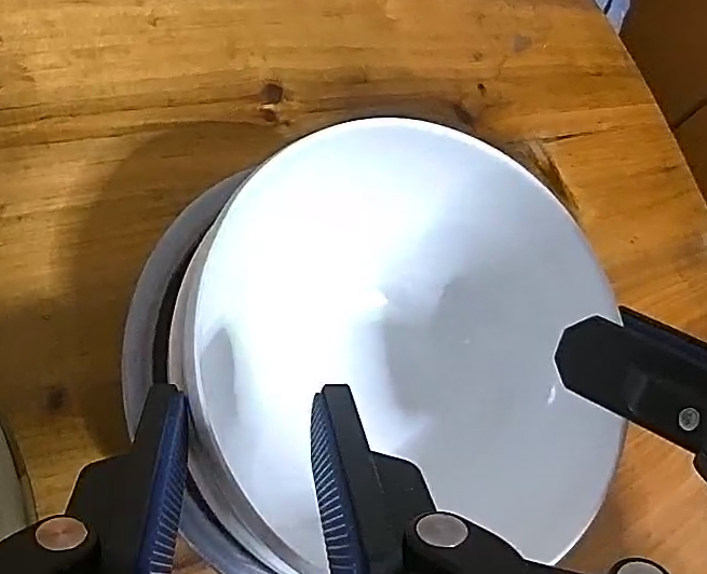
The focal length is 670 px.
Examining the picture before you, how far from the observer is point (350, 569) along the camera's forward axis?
0.081m

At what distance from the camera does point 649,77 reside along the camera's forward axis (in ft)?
3.257

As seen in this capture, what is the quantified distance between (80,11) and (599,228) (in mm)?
248

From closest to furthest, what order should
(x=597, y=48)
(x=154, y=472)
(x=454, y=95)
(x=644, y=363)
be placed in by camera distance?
(x=154, y=472), (x=644, y=363), (x=454, y=95), (x=597, y=48)

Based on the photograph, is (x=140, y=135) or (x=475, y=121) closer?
(x=140, y=135)

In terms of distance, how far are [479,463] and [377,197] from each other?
0.240 feet

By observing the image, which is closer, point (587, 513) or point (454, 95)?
point (587, 513)

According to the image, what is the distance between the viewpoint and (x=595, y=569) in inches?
9.34

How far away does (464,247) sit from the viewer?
0.176m

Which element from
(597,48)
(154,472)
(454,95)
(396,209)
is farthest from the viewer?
(597,48)

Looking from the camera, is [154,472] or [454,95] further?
[454,95]

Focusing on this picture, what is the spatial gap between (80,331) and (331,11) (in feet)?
0.590

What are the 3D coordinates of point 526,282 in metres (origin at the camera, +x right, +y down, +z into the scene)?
(0.046, -0.001, 0.174)

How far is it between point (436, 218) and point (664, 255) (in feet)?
0.678

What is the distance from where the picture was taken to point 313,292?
6.33 inches

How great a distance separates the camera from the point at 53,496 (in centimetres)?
16.4

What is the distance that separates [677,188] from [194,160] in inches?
10.93

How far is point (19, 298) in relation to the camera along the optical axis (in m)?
0.178

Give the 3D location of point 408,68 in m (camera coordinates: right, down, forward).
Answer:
(0.026, -0.096, 0.283)

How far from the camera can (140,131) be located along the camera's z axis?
215 millimetres

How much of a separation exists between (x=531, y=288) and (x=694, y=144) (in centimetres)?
97.0

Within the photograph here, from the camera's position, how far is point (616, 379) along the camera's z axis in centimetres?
14.6

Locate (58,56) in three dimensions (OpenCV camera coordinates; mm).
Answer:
(-104, -82, 210)
